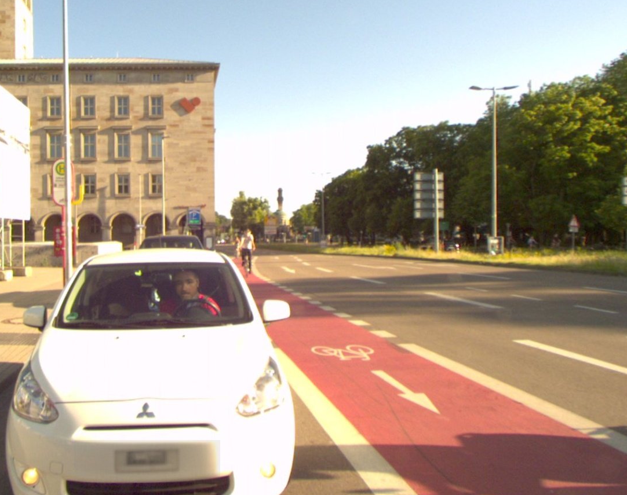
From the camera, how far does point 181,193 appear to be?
5416 cm

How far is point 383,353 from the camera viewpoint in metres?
7.79

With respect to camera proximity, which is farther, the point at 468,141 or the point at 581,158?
the point at 468,141

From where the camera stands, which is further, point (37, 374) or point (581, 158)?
point (581, 158)

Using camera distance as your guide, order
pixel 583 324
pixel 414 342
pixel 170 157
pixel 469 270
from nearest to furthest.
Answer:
pixel 414 342 < pixel 583 324 < pixel 469 270 < pixel 170 157

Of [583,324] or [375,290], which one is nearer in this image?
[583,324]

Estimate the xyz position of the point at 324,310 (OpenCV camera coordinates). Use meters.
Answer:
(0.08, 1.39, 11.96)

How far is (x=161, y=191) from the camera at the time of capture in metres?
57.9

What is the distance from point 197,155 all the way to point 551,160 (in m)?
36.0

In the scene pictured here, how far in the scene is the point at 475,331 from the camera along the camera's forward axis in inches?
379

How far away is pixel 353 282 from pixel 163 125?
41.5m

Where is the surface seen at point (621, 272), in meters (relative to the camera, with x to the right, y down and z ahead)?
(8.86, 0.75, 18.67)

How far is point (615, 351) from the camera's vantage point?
8.28 meters

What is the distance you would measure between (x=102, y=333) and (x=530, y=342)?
660 centimetres

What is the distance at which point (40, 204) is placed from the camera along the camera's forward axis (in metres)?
50.4

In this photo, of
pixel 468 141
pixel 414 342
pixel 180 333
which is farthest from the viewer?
pixel 468 141

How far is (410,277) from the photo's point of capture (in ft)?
66.7

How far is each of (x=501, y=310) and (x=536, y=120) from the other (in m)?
52.8

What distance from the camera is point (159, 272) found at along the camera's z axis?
163 inches

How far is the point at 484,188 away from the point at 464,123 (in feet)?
82.1

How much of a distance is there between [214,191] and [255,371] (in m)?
53.5

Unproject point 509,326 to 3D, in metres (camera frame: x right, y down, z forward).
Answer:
(3.13, 1.35, 10.08)

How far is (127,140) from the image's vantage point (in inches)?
2295
